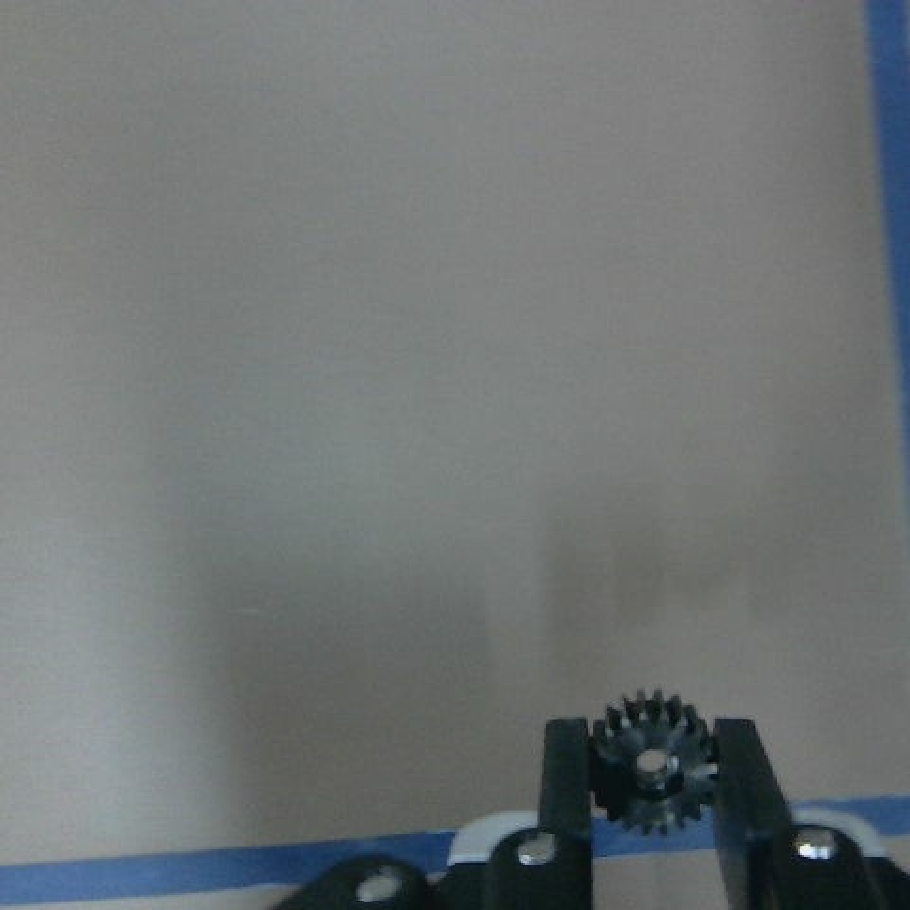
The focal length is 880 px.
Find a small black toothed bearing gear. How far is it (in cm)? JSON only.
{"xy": [655, 749], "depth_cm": 14.1}
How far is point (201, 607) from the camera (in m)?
0.20
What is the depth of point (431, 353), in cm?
19.2
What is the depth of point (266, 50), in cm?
18.6
